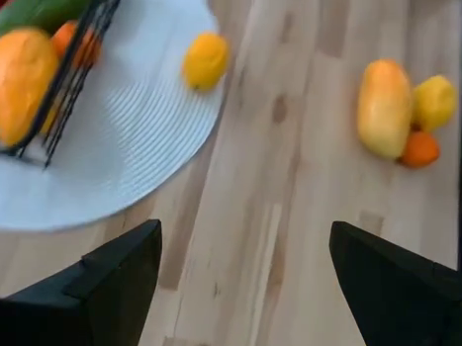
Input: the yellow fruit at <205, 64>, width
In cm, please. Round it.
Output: It measures about 4 centimetres.
